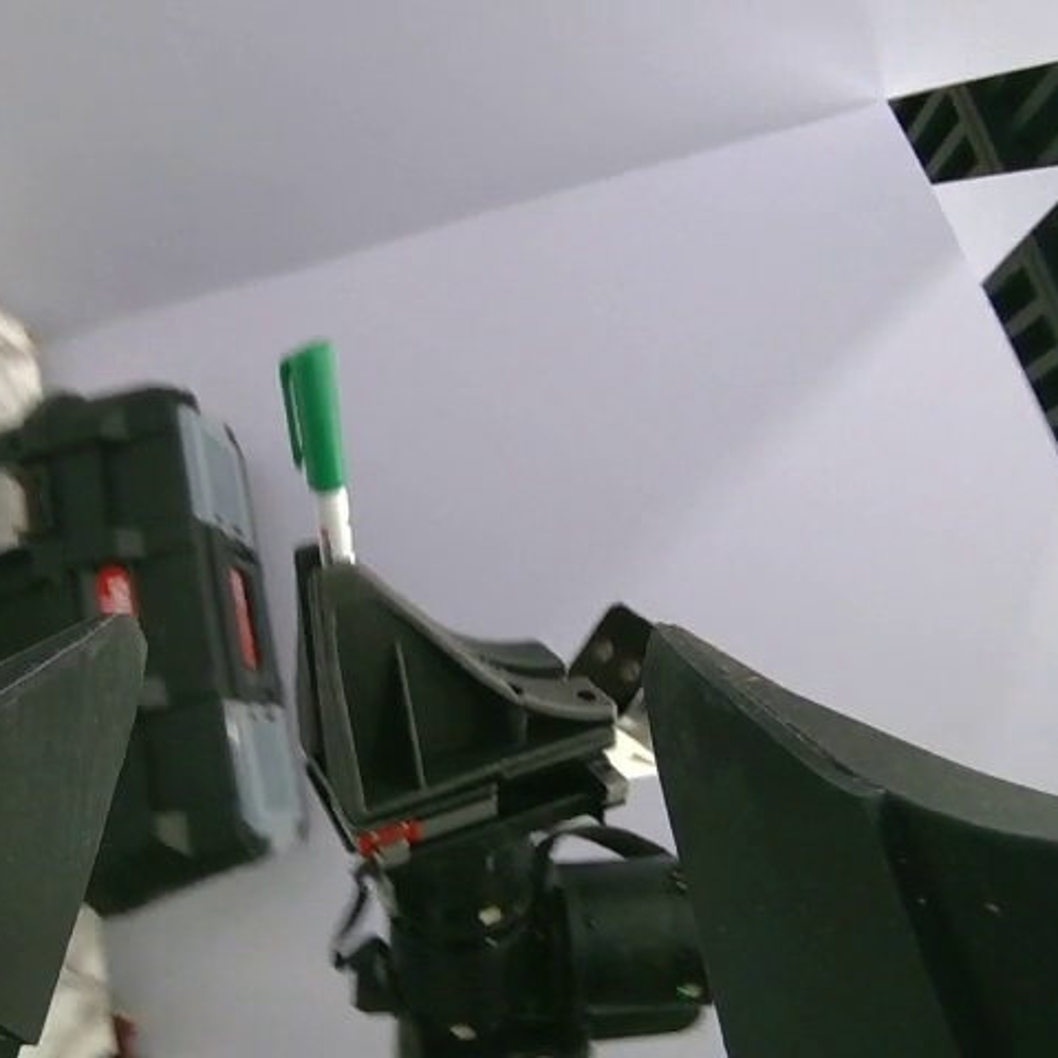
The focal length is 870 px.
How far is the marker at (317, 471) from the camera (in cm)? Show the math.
True size: about 6.2 cm
Edges: (306, 348), (325, 560)
Apparent size = sqrt((325 - 306)^2 + (560 - 348)^2) = 213 px
Depth = focal length * true size / apparent size = 870 * 6.2 / 213 = 25.3 cm
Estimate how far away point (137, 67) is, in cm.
65.1
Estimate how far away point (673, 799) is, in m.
0.131
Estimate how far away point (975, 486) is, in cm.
77.4
